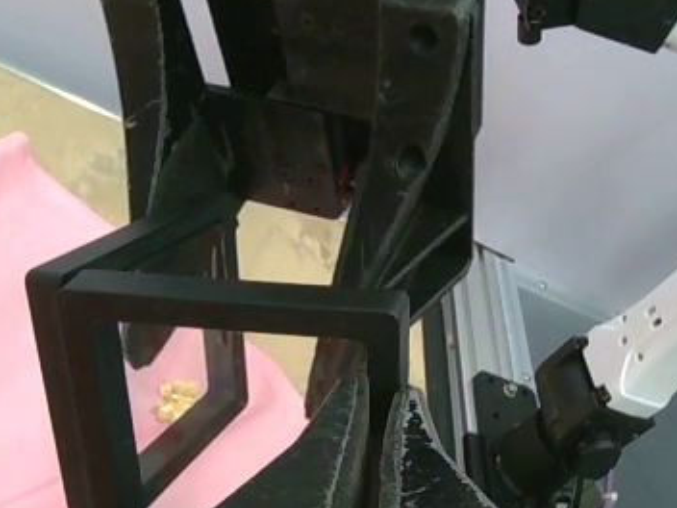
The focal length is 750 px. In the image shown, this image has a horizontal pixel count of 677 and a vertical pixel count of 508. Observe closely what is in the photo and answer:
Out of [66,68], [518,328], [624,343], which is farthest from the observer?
[518,328]

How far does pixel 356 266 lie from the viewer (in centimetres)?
21.2

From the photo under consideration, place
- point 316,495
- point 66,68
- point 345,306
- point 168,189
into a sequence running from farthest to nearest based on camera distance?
point 66,68, point 168,189, point 345,306, point 316,495

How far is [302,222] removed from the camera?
0.73 m

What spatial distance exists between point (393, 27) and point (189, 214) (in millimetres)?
82

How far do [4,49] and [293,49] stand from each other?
22.58 inches

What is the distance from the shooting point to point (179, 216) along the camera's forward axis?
0.22 m

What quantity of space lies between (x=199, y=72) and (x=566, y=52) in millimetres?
524

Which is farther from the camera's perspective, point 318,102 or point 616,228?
point 616,228

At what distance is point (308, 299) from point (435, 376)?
55.2 centimetres

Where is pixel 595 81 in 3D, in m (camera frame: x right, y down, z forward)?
(0.245, -0.165, 0.698)

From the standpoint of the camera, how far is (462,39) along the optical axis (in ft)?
0.61

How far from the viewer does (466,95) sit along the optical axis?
20.3 cm

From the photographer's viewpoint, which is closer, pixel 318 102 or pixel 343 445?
pixel 343 445

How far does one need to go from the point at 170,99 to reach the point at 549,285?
0.71 m

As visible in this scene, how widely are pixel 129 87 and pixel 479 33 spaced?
0.10 metres

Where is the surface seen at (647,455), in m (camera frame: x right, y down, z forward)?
(0.322, 0.210, 0.746)

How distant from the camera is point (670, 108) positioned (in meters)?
0.71

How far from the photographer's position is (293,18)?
21.5 cm

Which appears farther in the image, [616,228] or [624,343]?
[616,228]

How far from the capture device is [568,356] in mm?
570

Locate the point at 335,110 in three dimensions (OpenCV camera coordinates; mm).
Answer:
(-1, -44, 235)

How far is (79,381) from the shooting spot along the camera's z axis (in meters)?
0.17
